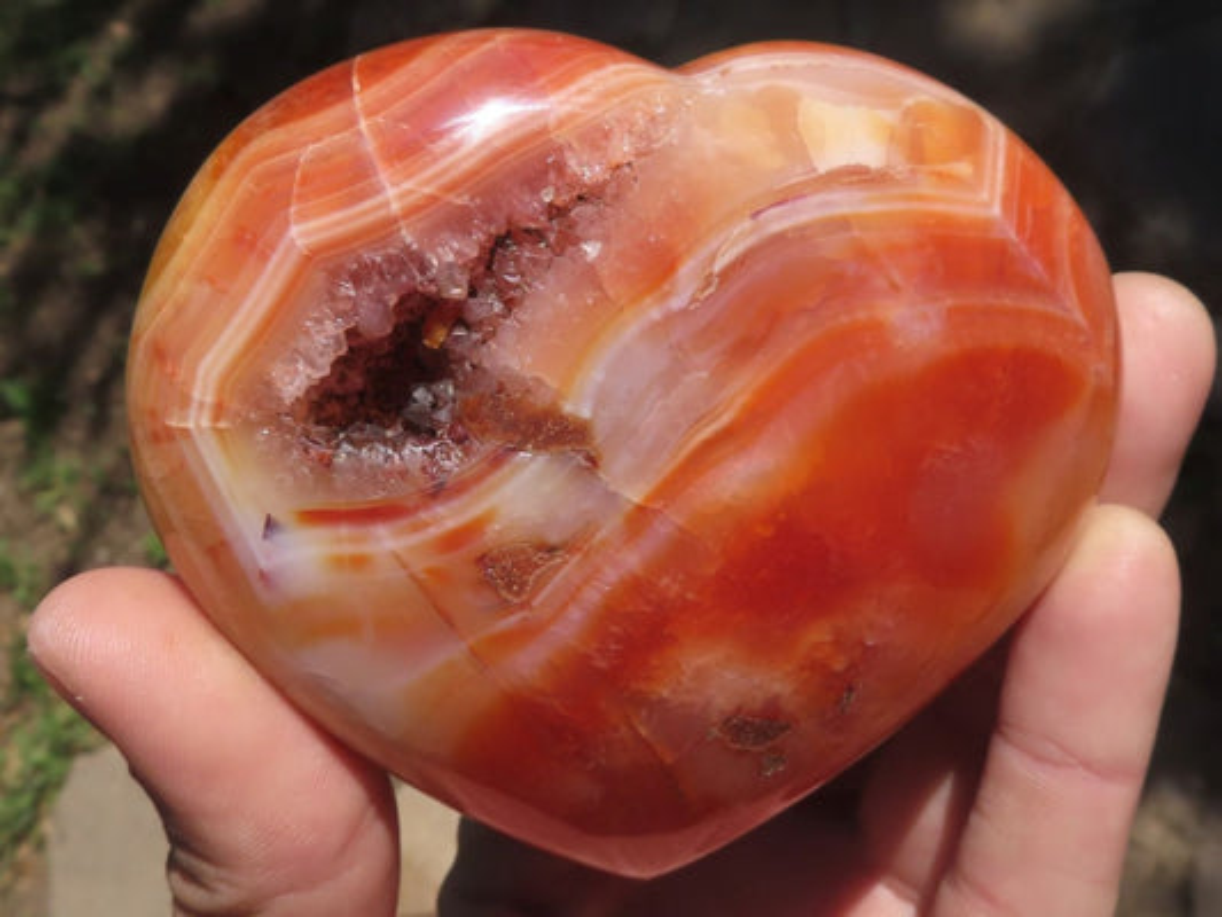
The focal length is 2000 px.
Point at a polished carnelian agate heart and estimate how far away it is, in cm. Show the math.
Position in the image: (617, 418)
Edge pixels: (136, 432), (1113, 404)
Apparent span = sqrt((1113 - 136)^2 + (432 - 404)^2) = 977 px
True span: about 10.2 cm
Depth = focal length * true span / apparent span = 2000 * 10.2 / 977 = 20.9 cm
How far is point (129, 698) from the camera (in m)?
0.223
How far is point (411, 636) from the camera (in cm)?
20.9
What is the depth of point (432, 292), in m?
0.207
